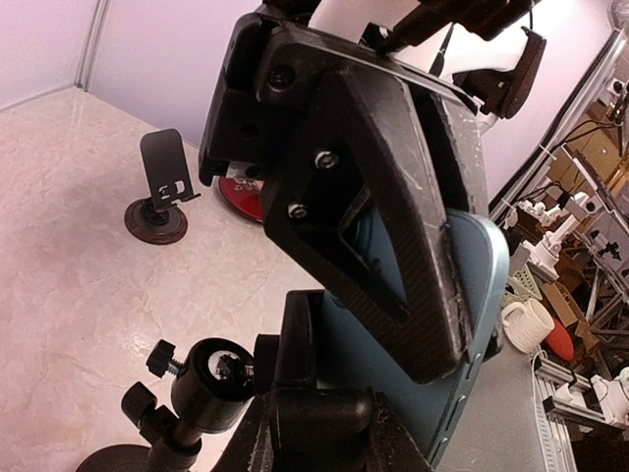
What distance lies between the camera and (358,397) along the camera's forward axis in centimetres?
7.3

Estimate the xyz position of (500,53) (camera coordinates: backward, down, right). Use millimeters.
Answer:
(-295, -192, 195)

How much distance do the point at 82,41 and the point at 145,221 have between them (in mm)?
557

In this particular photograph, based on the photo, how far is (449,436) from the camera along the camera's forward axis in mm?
76

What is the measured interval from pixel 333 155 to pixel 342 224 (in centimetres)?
2.5

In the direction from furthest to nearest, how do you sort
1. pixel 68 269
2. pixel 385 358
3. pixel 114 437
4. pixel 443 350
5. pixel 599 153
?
1. pixel 599 153
2. pixel 68 269
3. pixel 114 437
4. pixel 385 358
5. pixel 443 350

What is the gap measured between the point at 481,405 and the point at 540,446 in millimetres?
166

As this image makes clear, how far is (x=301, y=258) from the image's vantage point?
0.355 ft

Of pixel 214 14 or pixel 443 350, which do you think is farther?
pixel 214 14

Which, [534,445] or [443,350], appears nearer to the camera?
[443,350]

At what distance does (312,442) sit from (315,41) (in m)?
0.099

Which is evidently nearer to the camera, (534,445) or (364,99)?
(364,99)

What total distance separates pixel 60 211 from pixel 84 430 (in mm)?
292

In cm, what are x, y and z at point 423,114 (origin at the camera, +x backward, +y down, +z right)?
(-9.6, -3.6, 3.2)

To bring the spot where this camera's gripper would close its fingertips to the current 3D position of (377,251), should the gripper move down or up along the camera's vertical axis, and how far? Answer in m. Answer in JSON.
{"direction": "up", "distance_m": 0.047}

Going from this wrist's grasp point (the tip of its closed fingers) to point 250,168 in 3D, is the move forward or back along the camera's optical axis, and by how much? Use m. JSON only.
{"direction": "forward", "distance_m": 0.030}

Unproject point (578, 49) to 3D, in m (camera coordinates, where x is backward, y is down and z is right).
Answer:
(-0.488, -0.378, 0.532)

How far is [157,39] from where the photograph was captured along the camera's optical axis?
2.033 feet

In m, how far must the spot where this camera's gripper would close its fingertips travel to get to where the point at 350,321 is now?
0.030

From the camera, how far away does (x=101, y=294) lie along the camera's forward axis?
0.335 metres

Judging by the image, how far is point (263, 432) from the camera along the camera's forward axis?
0.215 feet

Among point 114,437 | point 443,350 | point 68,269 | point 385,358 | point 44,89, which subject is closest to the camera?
point 443,350

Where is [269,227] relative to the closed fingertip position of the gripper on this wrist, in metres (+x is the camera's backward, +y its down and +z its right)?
(-0.024, -0.054, -0.017)

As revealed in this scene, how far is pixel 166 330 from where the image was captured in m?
0.347

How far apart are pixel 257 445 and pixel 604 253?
463.1cm

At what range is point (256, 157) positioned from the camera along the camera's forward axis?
11.3 cm

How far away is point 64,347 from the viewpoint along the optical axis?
0.878 feet
